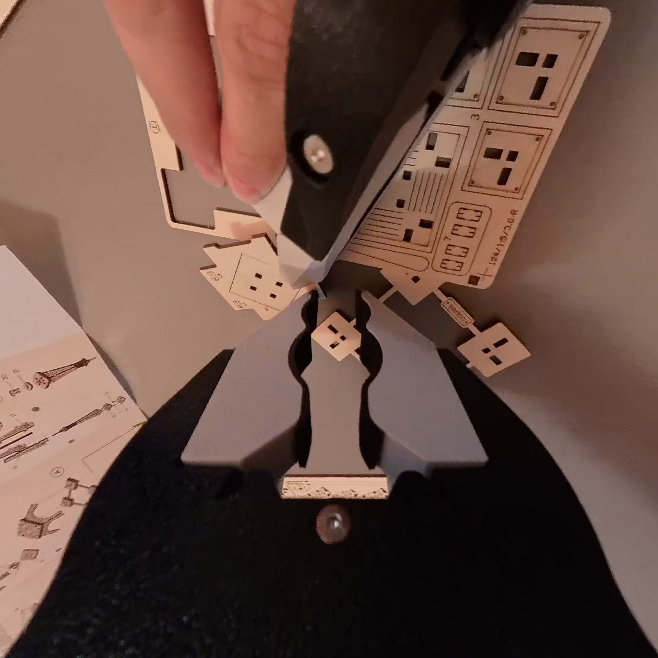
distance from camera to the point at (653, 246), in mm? About 112 millimeters.
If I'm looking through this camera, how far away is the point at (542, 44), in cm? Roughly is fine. Its depth is about 9 centimeters.
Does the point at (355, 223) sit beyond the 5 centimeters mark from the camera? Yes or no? yes
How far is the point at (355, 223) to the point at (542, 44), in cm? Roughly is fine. Somewhere around 8 centimeters.
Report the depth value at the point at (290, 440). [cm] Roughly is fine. The depth is 7 centimeters.
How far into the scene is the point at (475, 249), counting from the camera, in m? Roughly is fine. It's about 0.13 meters away.
